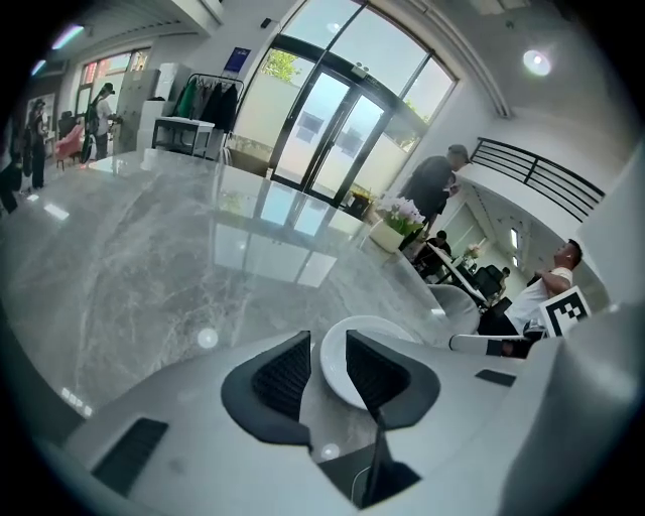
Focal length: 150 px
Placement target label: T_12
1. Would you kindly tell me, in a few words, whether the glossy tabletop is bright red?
No, it's grey.
2. Can you estimate how far the white plate @ (373, 325) is from point (260, 283)? Round it.
17 cm
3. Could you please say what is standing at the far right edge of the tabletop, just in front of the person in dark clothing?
It is a potted plant with pink and white flowers.
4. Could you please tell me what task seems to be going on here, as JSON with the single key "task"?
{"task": "positioning the gripper over the round item on the marble-look table"}
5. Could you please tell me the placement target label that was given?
The placement target label given is T_12.
